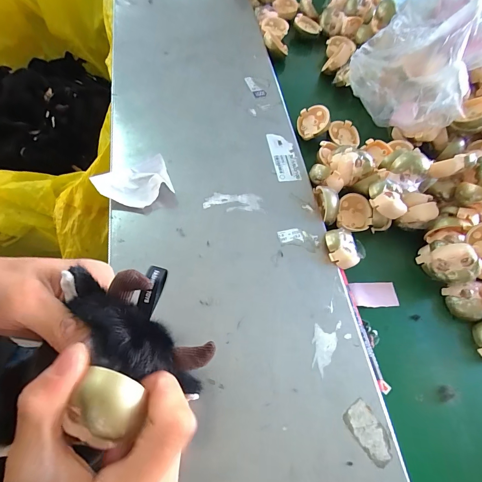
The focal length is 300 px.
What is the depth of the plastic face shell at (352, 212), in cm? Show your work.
Edges: (353, 192), (353, 232)
Physical size ≈ 4.9 cm
Size in the image = 232 - 192 = 40 px
Depth = focal length · physical size / size in the image = 300 · 4.9 / 40 = 36.8 cm
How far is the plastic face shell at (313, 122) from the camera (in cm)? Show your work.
Edges: (313, 105), (313, 138)
Physical size ≈ 4.8 cm
Size in the image = 138 - 105 = 33 px
Depth = focal length · physical size / size in the image = 300 · 4.8 / 33 = 43.6 cm
